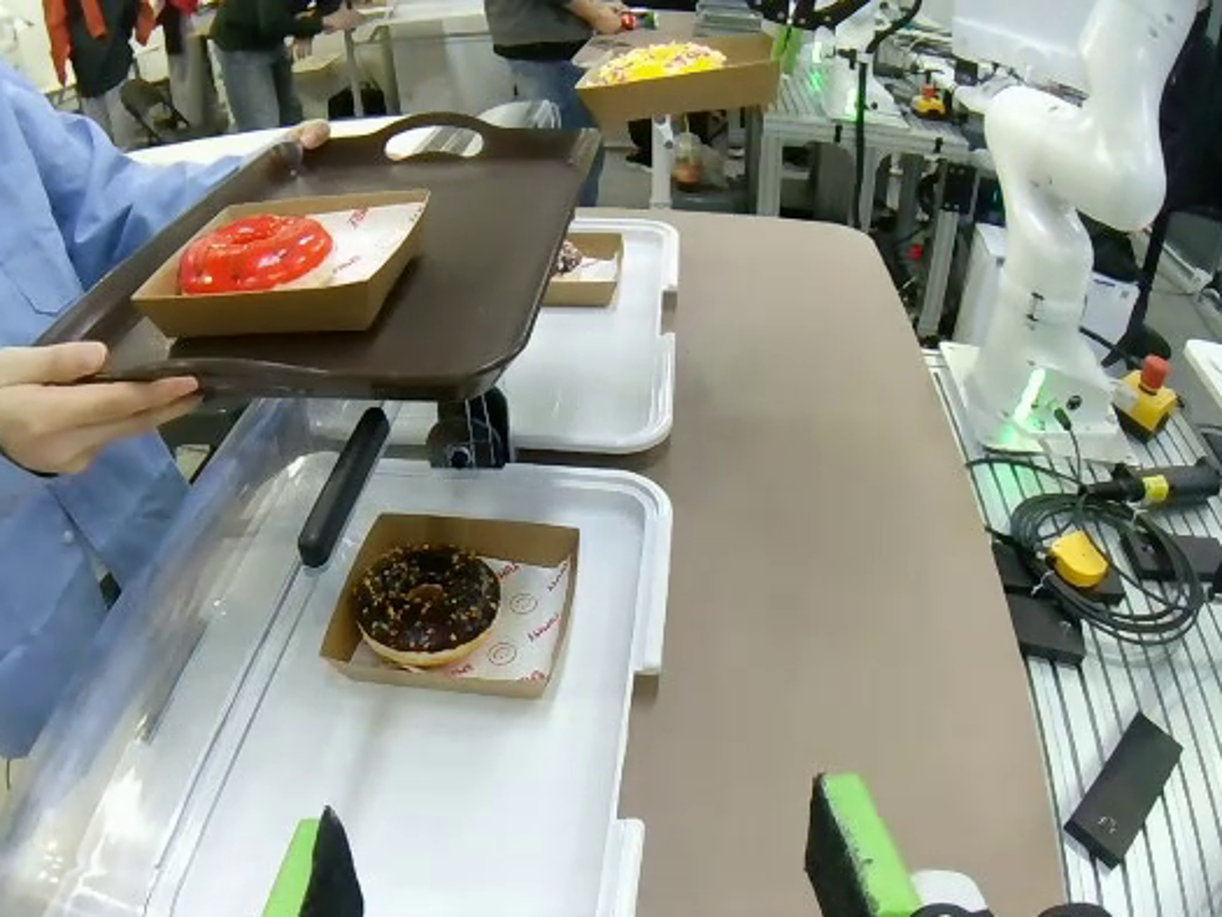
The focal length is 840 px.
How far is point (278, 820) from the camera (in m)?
0.444
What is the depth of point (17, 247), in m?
0.519
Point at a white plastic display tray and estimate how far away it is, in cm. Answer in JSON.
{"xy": [475, 801], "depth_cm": 45.3}
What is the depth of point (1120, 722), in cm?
61.7
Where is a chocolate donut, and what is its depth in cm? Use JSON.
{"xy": [429, 596], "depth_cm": 54.3}
